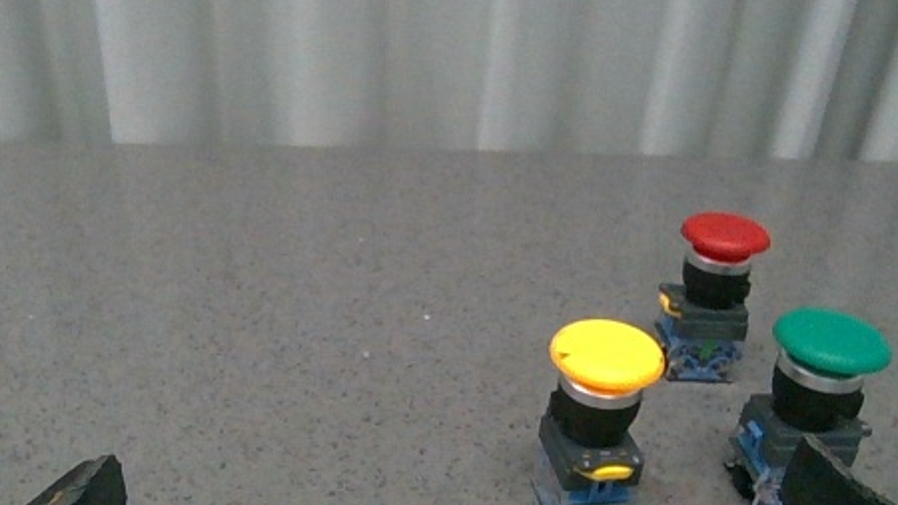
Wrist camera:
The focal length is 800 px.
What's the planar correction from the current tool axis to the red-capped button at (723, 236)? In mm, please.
The alignment correction needed for the red-capped button at (723, 236) in the tool frame is 150 mm to the right and 80 mm down.
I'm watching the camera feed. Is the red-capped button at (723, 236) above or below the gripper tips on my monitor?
The red-capped button at (723, 236) appears above the gripper tips in the picture.
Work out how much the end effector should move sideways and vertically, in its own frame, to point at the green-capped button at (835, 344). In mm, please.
You'd move 156 mm to the right and 81 mm down.
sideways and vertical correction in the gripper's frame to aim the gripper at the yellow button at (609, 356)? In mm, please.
To center the yellow button at (609, 356) on the tool axis, the gripper moves 74 mm to the right and 80 mm down.
